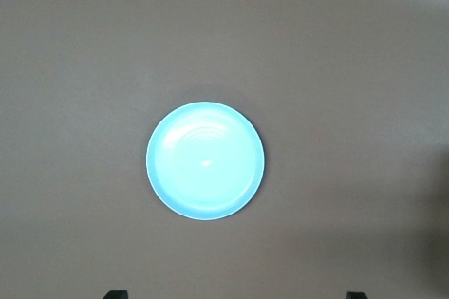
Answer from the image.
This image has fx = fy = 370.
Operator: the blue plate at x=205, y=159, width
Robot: 18.5 cm wide.
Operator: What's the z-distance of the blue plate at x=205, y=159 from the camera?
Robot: Around 58.8 cm.
